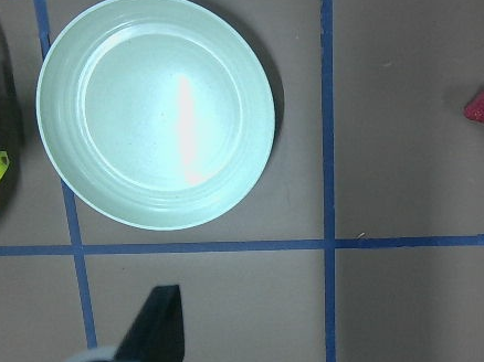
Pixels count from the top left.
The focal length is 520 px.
Query: Which way should the gripper drift, right or left, to bump into the plate at (154,102)? Format: JSON
Result: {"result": "left"}
Query: To fix the centring error on the plate at (154,102), should the camera be rotated left or right? Format: JSON
Result: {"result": "left"}
